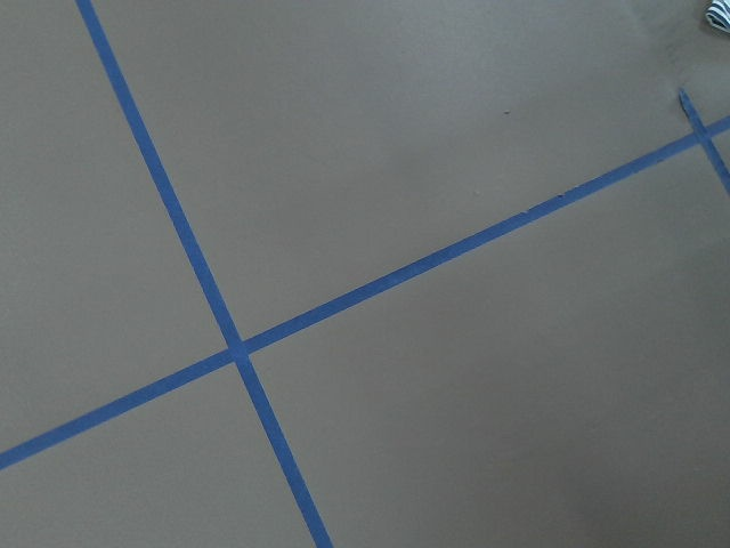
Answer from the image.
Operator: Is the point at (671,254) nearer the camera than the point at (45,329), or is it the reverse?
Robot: point at (45,329)
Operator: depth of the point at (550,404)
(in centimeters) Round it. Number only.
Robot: 38
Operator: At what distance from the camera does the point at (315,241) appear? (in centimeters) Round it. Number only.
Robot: 38
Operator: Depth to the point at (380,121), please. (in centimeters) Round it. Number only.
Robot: 40
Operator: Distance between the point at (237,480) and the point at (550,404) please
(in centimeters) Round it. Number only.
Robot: 22
